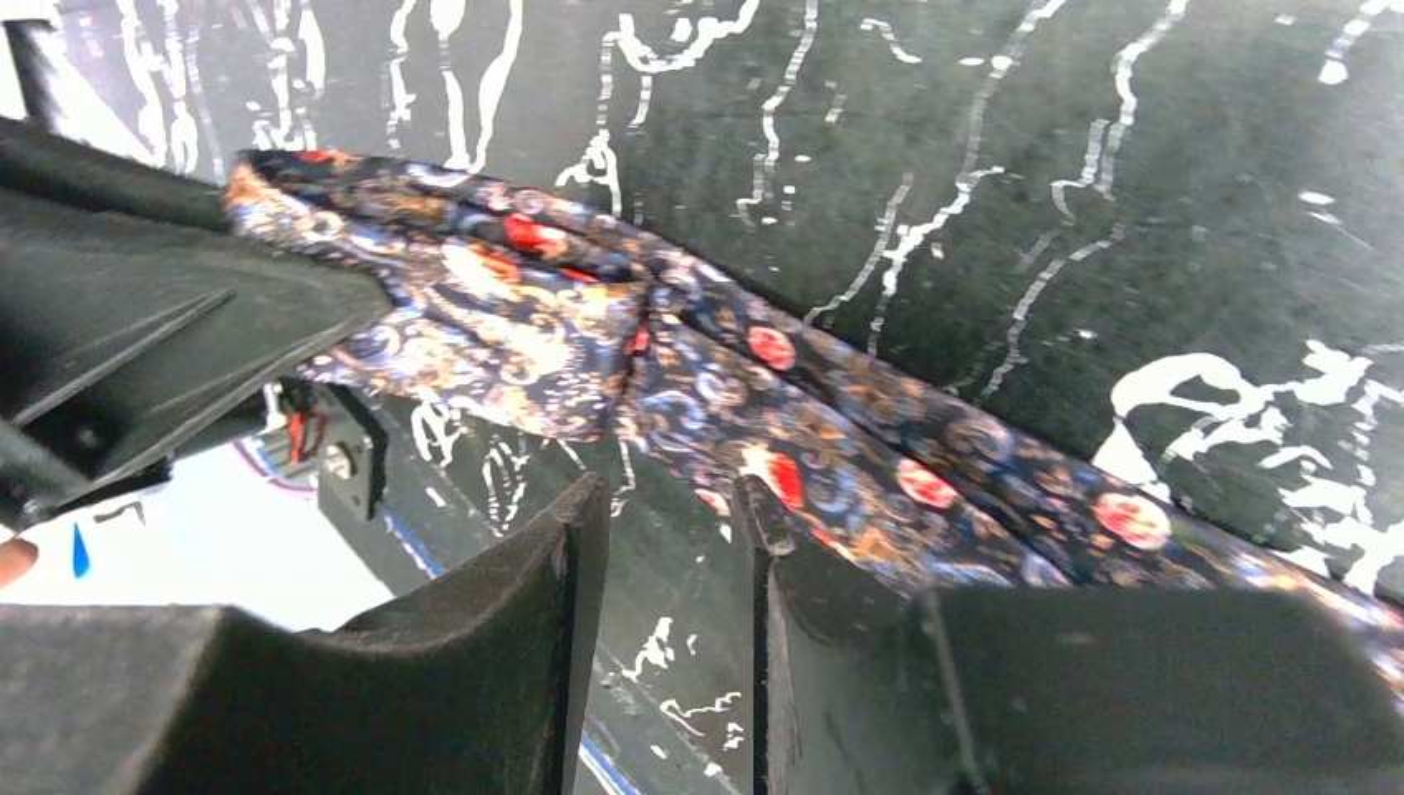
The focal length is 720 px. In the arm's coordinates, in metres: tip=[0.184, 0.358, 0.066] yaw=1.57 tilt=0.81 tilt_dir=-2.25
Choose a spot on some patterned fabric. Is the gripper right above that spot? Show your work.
Patterned fabric: at (568, 327)
Where the gripper would land: (772, 426)
Error right in the image ≈ -0.048 m
Error up in the image ≈ 0.022 m
Image right, in the arm's axes = (cos(yaw), sin(yaw)) = (cos(1.57), sin(1.57)) = (0.001, 1.000)
Image up, in the arm's axes = (-sin(yaw), cos(yaw)) = (-1.000, 0.001)
Move = error right × image right + error up × image up = -0.048 × (0.001, 1.000) + 0.022 × (-1.000, 0.001) = (-0.022, -0.048) m
Goal = tip + move = (0.184, 0.358) + (-0.022, -0.048) = (0.162, 0.310) m
Length of the move = √((-0.022)² + (-0.048)²) = 0.053 m
Lined up (within 0.02 m)? 0.053 ≥ 0.02, so no
